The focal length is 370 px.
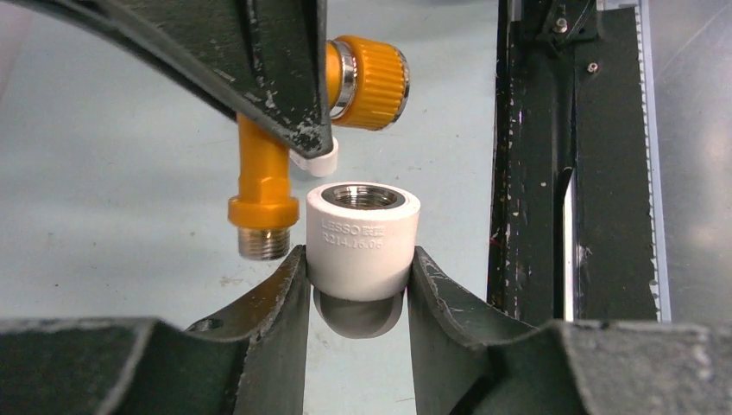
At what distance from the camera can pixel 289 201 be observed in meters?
0.139

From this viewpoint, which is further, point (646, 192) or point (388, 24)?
point (388, 24)

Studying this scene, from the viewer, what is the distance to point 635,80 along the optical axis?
0.352 m

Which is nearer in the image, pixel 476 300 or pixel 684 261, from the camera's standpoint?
pixel 476 300

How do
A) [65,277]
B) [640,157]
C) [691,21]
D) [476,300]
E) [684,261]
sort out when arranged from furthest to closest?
[65,277] > [691,21] > [640,157] > [684,261] > [476,300]

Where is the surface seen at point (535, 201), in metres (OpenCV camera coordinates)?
(0.156, -0.006, 0.345)

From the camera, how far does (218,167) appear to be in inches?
17.12

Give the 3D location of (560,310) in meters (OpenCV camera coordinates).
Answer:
(0.165, 0.088, 0.317)

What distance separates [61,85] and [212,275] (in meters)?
0.404

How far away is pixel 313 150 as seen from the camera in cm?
13.6

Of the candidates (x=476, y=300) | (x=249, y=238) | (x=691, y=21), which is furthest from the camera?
(x=691, y=21)

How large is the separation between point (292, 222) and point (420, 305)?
0.059m

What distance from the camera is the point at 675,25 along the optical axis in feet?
1.182

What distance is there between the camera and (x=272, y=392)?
0.074 metres

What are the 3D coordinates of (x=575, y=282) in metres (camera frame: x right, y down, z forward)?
(0.179, 0.064, 0.320)

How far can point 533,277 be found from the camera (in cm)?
33.0

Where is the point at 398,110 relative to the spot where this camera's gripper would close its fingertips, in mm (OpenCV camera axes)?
(15, -58, 4)

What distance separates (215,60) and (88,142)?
0.516 metres

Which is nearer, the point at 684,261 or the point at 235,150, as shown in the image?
the point at 684,261

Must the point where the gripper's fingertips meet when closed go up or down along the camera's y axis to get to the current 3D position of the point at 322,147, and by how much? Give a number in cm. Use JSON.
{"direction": "up", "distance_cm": 4.0}

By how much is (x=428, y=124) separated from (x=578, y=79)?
15.2cm

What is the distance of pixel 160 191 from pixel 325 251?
0.408m

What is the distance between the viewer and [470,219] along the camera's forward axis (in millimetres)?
357

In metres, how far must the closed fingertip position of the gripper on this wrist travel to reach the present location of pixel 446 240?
0.221

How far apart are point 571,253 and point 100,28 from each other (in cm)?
35.0

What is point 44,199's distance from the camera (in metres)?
0.486

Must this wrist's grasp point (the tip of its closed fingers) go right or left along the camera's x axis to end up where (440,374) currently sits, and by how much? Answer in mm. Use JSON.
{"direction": "right", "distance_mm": 18}
